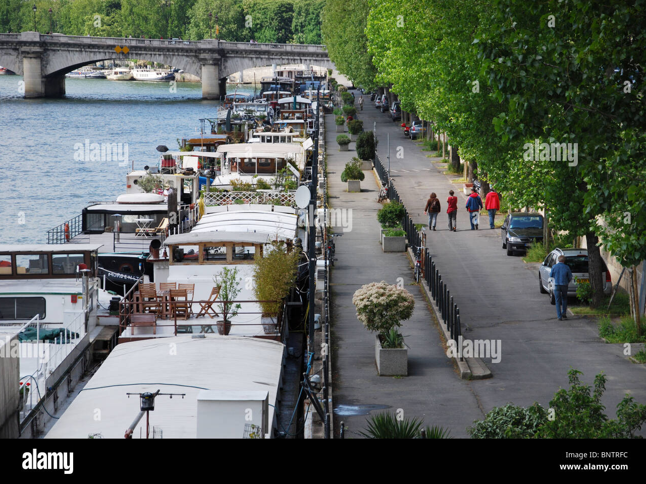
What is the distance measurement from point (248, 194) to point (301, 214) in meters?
3.75

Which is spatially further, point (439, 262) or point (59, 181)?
point (59, 181)

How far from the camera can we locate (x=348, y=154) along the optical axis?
186ft

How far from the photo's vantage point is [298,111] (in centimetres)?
7251

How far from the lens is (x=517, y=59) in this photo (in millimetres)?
13001

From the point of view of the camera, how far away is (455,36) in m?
26.1

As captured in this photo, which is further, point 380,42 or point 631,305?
point 380,42

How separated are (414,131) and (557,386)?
164ft

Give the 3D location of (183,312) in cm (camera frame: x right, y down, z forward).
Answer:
(-332, 168, 2026)

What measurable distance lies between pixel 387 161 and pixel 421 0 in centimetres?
1907

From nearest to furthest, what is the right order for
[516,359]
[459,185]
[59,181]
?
[516,359]
[459,185]
[59,181]

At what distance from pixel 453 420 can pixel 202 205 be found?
2162cm

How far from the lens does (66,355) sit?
19186mm

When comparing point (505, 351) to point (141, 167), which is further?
point (141, 167)

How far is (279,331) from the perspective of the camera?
19.3 m

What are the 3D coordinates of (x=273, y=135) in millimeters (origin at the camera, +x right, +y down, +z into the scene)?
(-3039, -6592, 52382)

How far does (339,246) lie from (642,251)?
742 inches

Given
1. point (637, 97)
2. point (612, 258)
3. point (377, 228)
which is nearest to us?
point (637, 97)

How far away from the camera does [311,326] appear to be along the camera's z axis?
17.7 meters

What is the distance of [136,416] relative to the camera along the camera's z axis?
13968 millimetres

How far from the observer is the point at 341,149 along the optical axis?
58.7 m

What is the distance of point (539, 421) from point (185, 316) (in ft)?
37.3

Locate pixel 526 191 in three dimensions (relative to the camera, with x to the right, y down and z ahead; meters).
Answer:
(5.51, -1.37, 22.97)
